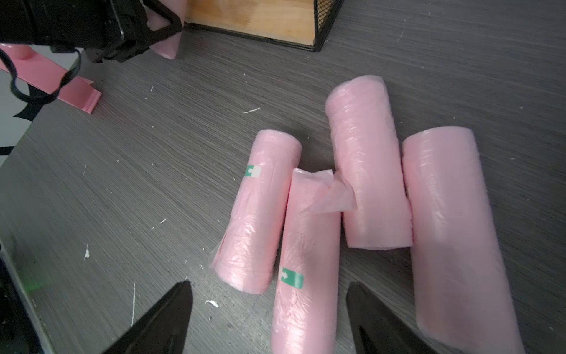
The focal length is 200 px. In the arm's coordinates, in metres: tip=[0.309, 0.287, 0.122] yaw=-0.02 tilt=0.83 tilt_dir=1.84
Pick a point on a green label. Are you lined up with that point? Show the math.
Green label: at (291, 278)
Going straight down, the gripper lands at: (297, 276)
Offset right in the image ≈ -0.004 m
Offset up in the image ≈ -0.001 m
Image right, in the arm's axes = (cos(yaw), sin(yaw)) = (cos(-0.02), sin(-0.02)) = (1.000, -0.020)
Image up, in the arm's axes = (-sin(yaw), cos(yaw)) = (0.020, 1.000)
Move = offset right * image right + offset up * image up = -0.004 * (1.000, -0.020) + (-0.001) * (0.020, 1.000) = (-0.004, -0.001) m
New position = tip + move = (0.309, 0.287) + (-0.004, -0.001) = (0.305, 0.286) m
Length of the move = sqrt((-0.004)^2 + (-0.001)^2) = 0.004 m
Lined up (within 0.02 m)? 0.004 < 0.02, so yes
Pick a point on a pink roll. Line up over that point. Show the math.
Pink roll: at (462, 294)
Going straight down, the gripper lands at: (297, 276)
Offset right in the image ≈ 0.104 m
Offset up in the image ≈ -0.005 m
Image right, in the arm's axes = (cos(yaw), sin(yaw)) = (cos(-0.02), sin(-0.02)) = (1.000, -0.020)
Image up, in the arm's axes = (-sin(yaw), cos(yaw)) = (0.020, 1.000)
Move = offset right * image right + offset up * image up = 0.104 * (1.000, -0.020) + (-0.005) * (0.020, 1.000) = (0.104, -0.007) m
New position = tip + move = (0.309, 0.287) + (0.104, -0.007) = (0.413, 0.280) m
Length of the move = sqrt(0.104^2 + (-0.007)^2) = 0.104 m
Lined up already (within 0.02 m)? 0.104 >= 0.02, so no
